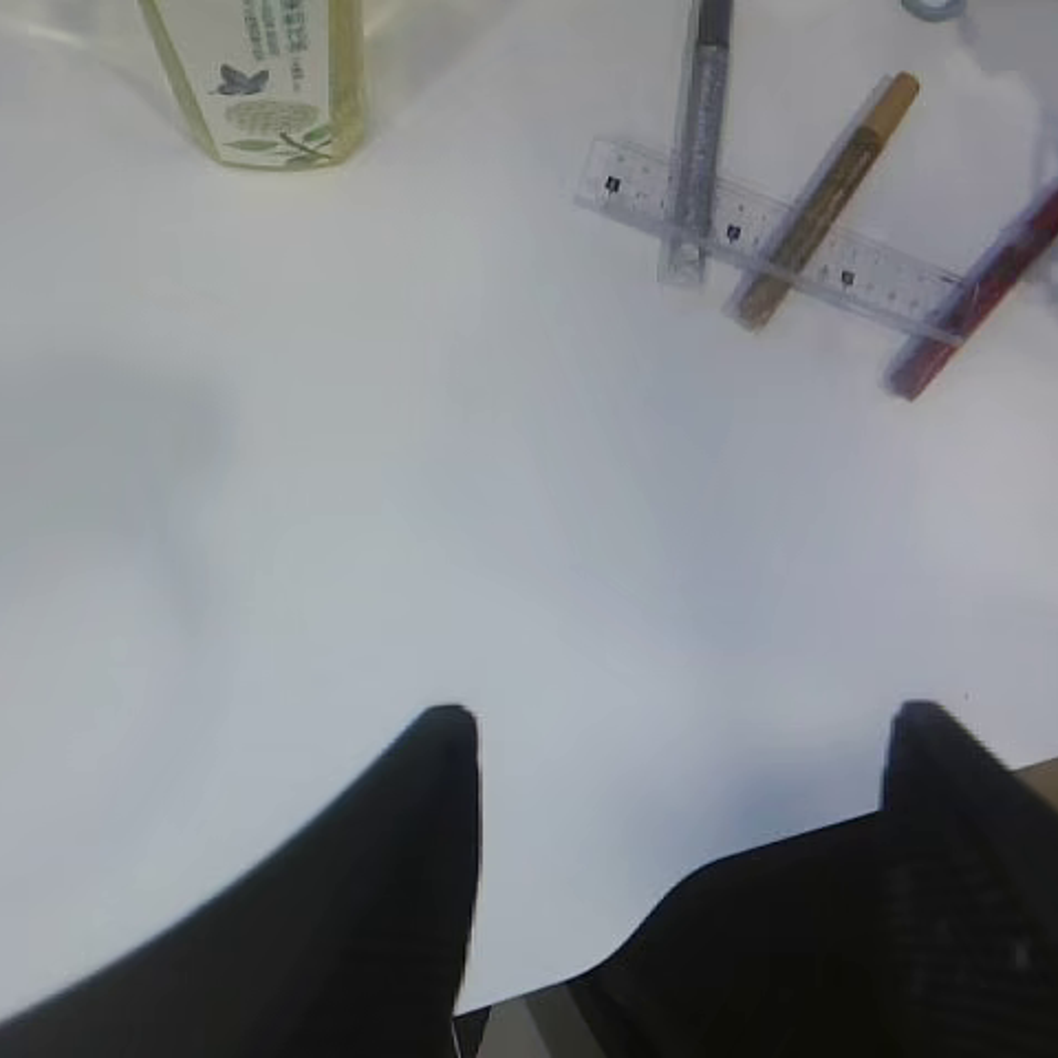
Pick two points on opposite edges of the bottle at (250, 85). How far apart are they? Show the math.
True size ≈ 5.8 cm
Opposite edges: (173, 85), (362, 85)
Size in the image = 362 − 173 = 189 px
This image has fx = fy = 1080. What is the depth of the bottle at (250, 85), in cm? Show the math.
Distance from the camera = focal length × true size ÷ size in the image = 1080 × 5.8 ÷ 189 = 33.1 cm
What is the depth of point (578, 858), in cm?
39.8
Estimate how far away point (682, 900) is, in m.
0.41
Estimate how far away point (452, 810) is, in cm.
10.5
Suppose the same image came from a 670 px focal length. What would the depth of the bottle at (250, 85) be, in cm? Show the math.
Distance from the camera = focal length × true size ÷ size in the image = 670 × 5.8 ÷ 189 = 20.6 cm
